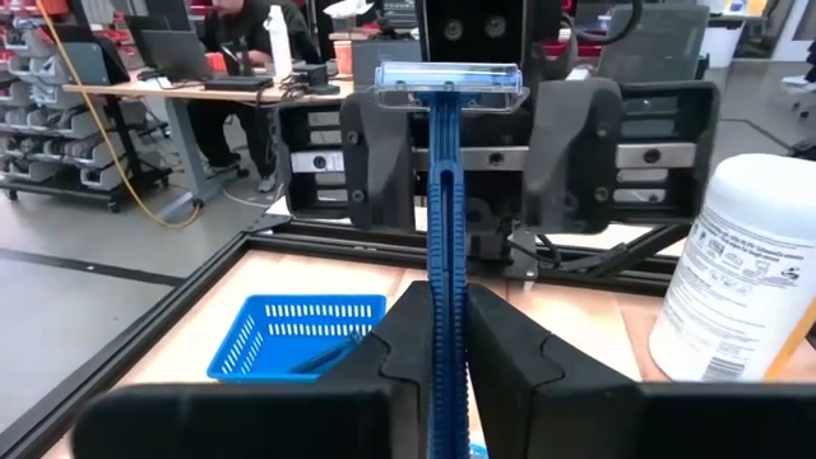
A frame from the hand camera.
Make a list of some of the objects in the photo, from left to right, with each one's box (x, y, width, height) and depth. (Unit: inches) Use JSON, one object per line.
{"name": "storage bin rack", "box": [0, 0, 171, 213], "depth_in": 96.2}
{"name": "wooden desk", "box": [45, 251, 771, 208], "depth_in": 18.7}
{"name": "wooden desk", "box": [64, 73, 289, 29], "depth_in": 77.7}
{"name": "laptop", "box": [124, 15, 47, 53], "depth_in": 83.8}
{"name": "laptop", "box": [143, 31, 69, 51], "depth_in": 81.4}
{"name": "orange cup", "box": [207, 52, 20, 21], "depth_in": 83.6}
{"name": "blue plastic basket", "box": [208, 295, 178, 89], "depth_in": 18.2}
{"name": "white spray bottle", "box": [264, 5, 28, 74], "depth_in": 80.0}
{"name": "orange cup", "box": [334, 41, 18, 35], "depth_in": 83.3}
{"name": "laptop", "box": [352, 41, 70, 50], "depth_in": 77.4}
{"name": "white wipes canister", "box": [649, 154, 167, 227], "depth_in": 13.4}

